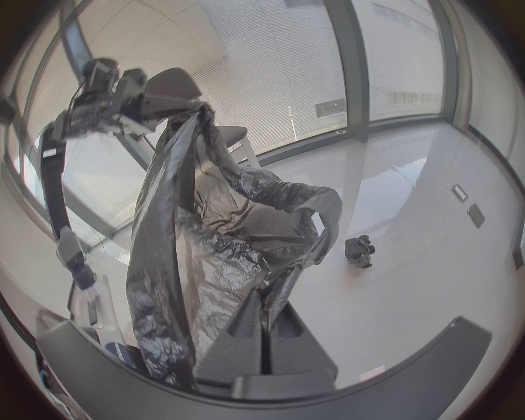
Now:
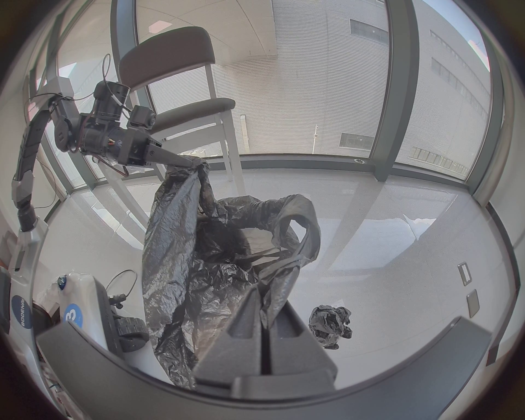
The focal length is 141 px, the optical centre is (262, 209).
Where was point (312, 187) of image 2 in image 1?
[311, 166]
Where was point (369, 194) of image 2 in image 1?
[357, 156]
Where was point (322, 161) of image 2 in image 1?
[311, 142]
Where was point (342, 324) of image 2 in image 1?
[366, 244]
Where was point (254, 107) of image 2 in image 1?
[241, 118]
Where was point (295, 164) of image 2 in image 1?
[290, 152]
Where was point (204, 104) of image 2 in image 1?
[229, 136]
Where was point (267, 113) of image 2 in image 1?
[253, 119]
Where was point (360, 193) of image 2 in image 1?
[349, 158]
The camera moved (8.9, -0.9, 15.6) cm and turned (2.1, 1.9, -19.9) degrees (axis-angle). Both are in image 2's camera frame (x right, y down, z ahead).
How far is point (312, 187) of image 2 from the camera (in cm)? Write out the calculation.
Match in image 1: (311, 166)
Lens distortion: small
With the camera's turn undone = (311, 166) rotated by (-2.1, -1.9, 19.9) degrees = (316, 190)
Parallax in x = 316 - 312 = 4 px, too small to triangulate
Depth: about 70.9 cm
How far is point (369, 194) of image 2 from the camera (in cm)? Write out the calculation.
Match in image 1: (357, 156)
Lens distortion: too large to triangulate
Depth: about 63.1 cm
